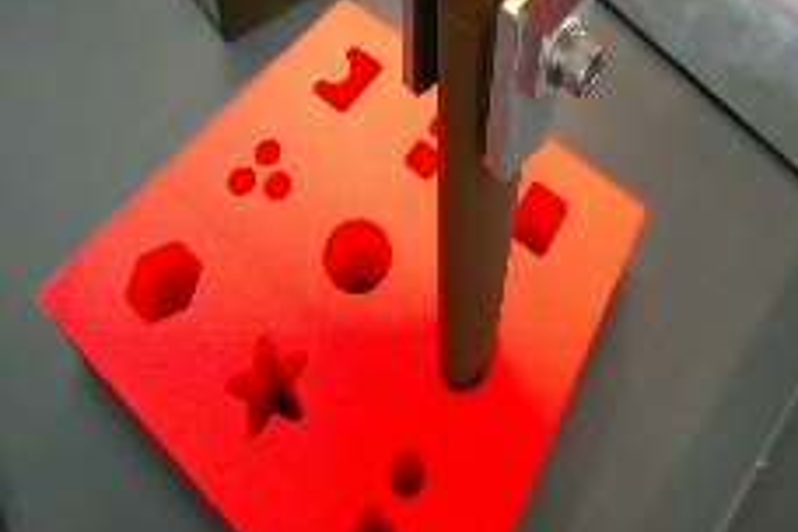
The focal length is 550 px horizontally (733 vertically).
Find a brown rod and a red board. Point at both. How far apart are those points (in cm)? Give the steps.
Brown rod: at (477, 208), depth ≈ 16.6 cm
Red board: at (264, 309), depth ≈ 26.8 cm
Difference in the image plane ≈ 10.3 cm
Depth difference = 26.8 - 16.6 = 10.2 cm
Total distance = sqrt(difference in the image plane^2 + depth difference^2) = sqrt(10.3^2 + 10.2^2) = 14.5 cm
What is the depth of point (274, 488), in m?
0.23
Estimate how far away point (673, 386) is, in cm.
32.1
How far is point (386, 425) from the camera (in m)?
0.25
